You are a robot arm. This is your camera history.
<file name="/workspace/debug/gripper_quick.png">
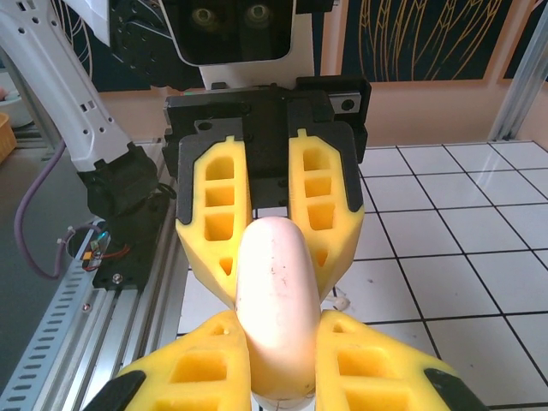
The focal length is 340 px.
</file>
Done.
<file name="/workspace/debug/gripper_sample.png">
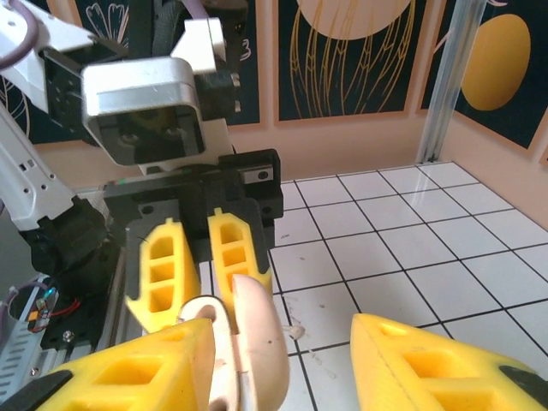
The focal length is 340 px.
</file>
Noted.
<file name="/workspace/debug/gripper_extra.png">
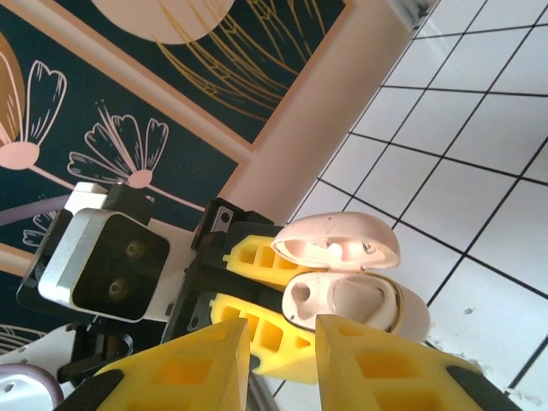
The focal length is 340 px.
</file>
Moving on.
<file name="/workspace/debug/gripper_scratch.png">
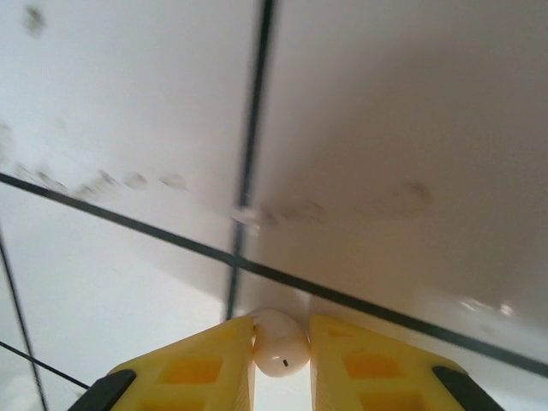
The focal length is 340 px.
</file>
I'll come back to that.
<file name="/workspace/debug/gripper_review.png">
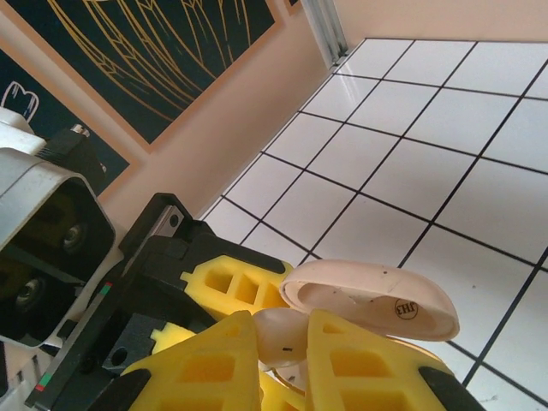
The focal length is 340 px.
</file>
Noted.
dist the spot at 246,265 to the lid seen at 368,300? 0.048 metres
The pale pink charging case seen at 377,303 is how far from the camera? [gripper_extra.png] 0.109 metres
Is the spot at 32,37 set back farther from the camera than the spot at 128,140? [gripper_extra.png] No
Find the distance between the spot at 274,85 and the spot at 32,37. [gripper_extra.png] 0.363 metres
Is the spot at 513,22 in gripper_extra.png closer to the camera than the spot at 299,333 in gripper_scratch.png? No
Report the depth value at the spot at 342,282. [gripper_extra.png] 0.120 metres
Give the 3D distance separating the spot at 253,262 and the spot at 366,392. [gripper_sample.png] 0.085 metres
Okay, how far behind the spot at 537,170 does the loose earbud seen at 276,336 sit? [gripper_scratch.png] 0.030 metres
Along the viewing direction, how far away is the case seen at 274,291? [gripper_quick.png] 0.083 metres
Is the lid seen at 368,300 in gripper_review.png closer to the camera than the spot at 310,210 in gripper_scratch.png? No
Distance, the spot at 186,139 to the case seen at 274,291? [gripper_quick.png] 0.079 metres
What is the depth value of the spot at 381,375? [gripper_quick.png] 0.067 metres
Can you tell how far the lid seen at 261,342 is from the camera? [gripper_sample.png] 0.112 metres
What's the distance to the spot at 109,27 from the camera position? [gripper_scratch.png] 0.079 metres
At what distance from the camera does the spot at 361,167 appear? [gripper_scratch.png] 0.072 metres
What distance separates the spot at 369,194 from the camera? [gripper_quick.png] 0.598 metres
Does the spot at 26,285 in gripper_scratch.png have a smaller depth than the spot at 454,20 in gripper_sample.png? Yes
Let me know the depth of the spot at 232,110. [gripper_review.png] 0.600 metres
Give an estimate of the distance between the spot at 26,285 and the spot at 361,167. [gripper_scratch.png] 0.144 metres
